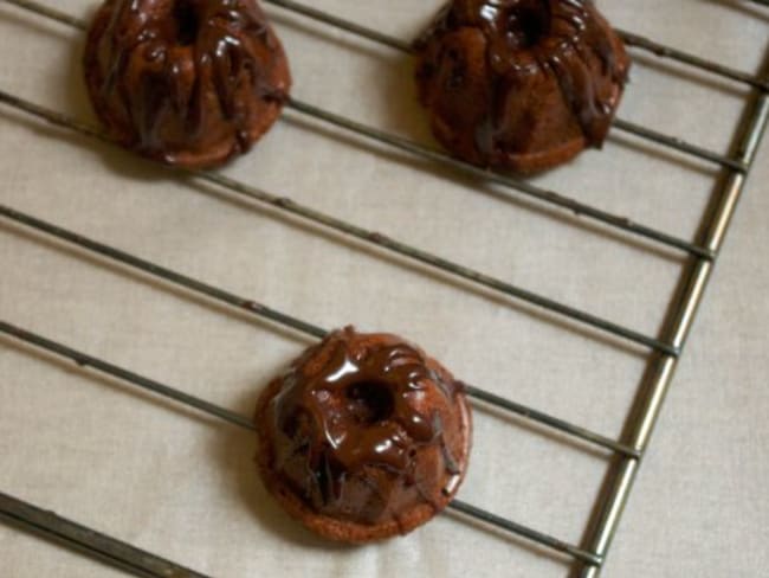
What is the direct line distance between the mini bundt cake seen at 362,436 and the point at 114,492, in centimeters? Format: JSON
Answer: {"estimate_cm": 9}
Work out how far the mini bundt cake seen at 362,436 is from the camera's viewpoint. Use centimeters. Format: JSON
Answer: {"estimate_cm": 50}
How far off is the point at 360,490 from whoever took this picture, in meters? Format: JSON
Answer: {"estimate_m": 0.51}
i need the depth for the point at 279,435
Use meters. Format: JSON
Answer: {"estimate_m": 0.52}
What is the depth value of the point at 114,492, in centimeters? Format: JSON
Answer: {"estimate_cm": 54}
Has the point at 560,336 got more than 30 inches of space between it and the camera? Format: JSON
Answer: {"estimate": false}
